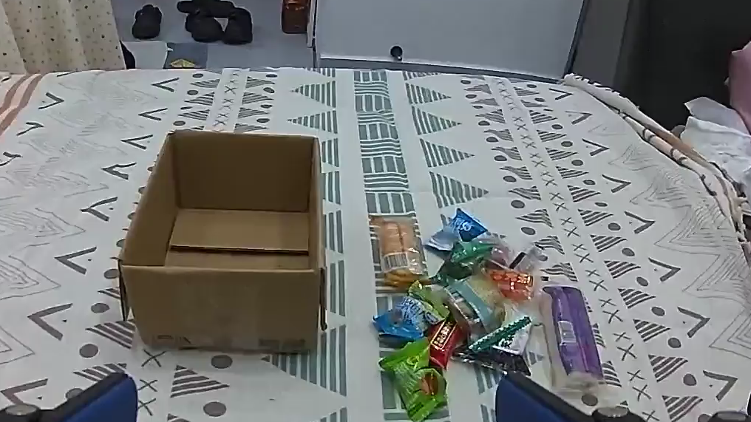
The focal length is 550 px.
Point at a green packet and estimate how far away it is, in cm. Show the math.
Location: (420, 385)
Edges: (401, 348), (436, 410)
Size in pixels = √((436 − 401)² + (410 − 348)²) = 71 px
Real size ≈ 5.8 cm
Distance = focal length × real size ÷ size in pixels = 550 × 5.8 ÷ 71 = 44.9 cm
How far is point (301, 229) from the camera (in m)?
0.559
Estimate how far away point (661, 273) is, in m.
0.538
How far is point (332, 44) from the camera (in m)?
1.784
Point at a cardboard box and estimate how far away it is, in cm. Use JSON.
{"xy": [191, 284], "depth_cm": 38.5}
